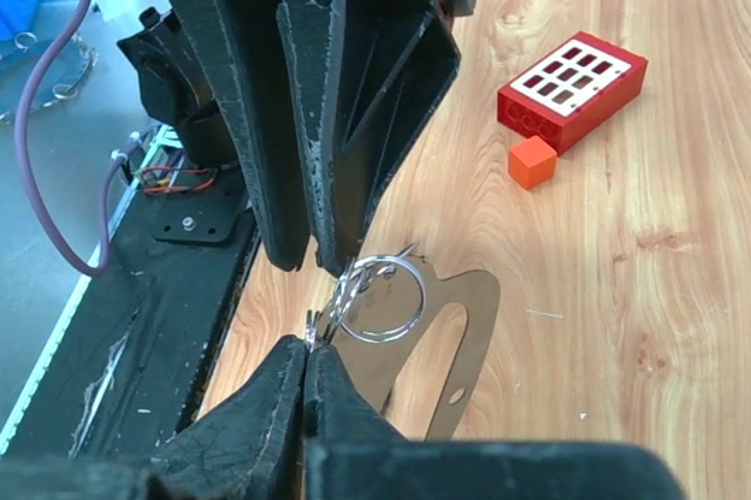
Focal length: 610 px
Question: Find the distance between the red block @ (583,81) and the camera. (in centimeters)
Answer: Estimated at 46.2 centimeters.

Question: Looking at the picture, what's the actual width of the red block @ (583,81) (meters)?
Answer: Something like 0.071 meters.

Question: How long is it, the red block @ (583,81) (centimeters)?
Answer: Probably 10.2 centimeters.

